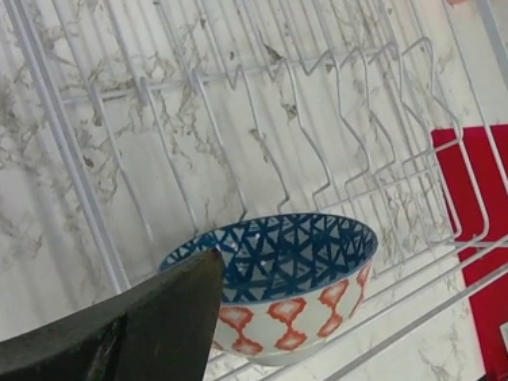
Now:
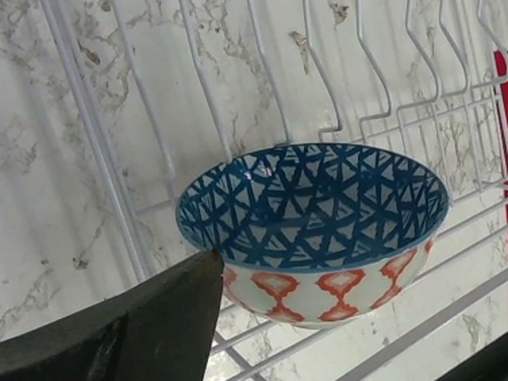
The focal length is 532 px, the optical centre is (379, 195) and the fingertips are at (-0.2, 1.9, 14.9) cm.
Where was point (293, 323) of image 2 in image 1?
[257, 360]
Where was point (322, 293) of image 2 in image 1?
[273, 322]
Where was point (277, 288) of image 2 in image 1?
[237, 320]
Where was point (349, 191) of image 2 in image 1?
[305, 252]
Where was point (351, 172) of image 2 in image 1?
[306, 236]
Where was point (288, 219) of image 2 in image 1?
[255, 281]
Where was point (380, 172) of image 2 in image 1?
[328, 233]
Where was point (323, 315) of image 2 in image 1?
[278, 343]
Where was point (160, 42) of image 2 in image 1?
[141, 146]
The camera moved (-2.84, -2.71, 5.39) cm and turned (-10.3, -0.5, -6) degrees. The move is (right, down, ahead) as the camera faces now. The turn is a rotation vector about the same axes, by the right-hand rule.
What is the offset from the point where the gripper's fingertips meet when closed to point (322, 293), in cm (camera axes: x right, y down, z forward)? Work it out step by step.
Match in image 1: (273, 322)
Lens distortion: small
With the camera's turn undone = (273, 322) rotated by (10.3, 0.5, 6) degrees = (273, 213)
Disparity in y = 213 − 293 = -80 px
Pixels from centre = 213 − 195 = 18 px
Depth = (focal length × move down − pixels from centre × move ahead) ÷ disparity = (532 × (-2.71) − 18 × 5.39) ÷ (-80) = (-1441.72 − 97.02) ÷ (-80) = -1538.74 ÷ (-80) = 19.2 cm
Right of the camera = (x − centre x) × depth ÷ focal length = (322 − 379) × 19.2 ÷ 532 = -2.1 cm
Down from the camera = (y − centre y) × depth ÷ focal length = (293 − 195) × 19.2 ÷ 532 = 3.5 cm
Offset = (right, down, depth) − fingertips = (-2.1, 3.5, 19.2) − (-0.2, 1.9, 14.9) = (-1.9, 1.6, 4.3) cm
Is that point where the fingertips would close? no
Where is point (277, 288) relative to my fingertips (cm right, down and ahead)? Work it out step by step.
Match in image 1: (237, 320)
Lens distortion: small
With the camera's turn undone = (237, 320) rotated by (10.3, 0.5, 6) degrees = (238, 207)
Disparity in y = 207 − 288 = -81 px
Pixels from centre = 207 − 195 = 12 px
Depth = (focal length × move down − pixels from centre × move ahead) ÷ disparity = (532 × (-2.71) − 12 × 5.39) ÷ (-81) = (-1441.72 − 64.68) ÷ (-81) = -1506.4 ÷ (-81) = 18.6 cm
Right of the camera = (x − centre x) × depth ÷ focal length = (277 − 379) × 18.6 ÷ 532 = -3.6 cm
Down from the camera = (y − centre y) × depth ÷ focal length = (288 − 195) × 18.6 ÷ 532 = 3.3 cm
Offset = (right, down, depth) − fingertips = (-3.6, 3.3, 18.6) − (-0.2, 1.9, 14.9) = (-3.4, 1.4, 3.7) cm
Is that point where the fingertips would close? no
